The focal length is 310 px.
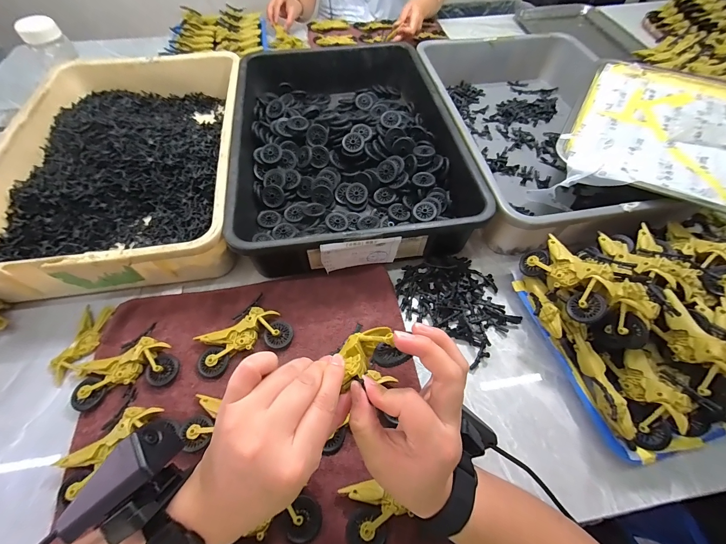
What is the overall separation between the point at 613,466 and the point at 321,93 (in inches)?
32.49

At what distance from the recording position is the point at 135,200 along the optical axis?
1.668 ft

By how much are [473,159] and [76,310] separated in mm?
608

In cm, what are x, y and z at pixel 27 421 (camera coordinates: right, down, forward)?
(-39.2, 17.5, 35.8)

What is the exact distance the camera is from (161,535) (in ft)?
0.611

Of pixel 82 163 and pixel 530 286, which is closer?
pixel 530 286

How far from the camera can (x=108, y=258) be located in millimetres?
367

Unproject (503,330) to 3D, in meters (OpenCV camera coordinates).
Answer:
(0.192, 0.079, 0.419)

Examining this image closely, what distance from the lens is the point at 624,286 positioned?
1.087 feet

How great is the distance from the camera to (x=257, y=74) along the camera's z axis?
2.147 feet

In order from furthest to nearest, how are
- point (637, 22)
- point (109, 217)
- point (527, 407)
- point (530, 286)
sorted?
1. point (637, 22)
2. point (109, 217)
3. point (530, 286)
4. point (527, 407)

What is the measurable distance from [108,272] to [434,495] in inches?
18.40

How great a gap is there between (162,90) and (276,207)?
44.6 cm

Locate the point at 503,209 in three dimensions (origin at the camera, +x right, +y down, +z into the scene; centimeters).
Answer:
(19.0, -8.5, 41.4)

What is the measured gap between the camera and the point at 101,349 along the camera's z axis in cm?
39.8

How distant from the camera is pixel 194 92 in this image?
0.684 meters

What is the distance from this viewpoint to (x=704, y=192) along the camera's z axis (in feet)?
1.350

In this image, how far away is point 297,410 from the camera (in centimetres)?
19.2

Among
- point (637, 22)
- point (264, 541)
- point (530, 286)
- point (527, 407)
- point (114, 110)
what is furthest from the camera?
point (637, 22)

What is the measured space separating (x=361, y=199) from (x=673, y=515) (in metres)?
0.895

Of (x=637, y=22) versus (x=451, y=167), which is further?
(x=637, y=22)

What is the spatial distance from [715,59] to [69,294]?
123.9cm

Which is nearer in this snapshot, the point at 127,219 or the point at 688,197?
the point at 688,197
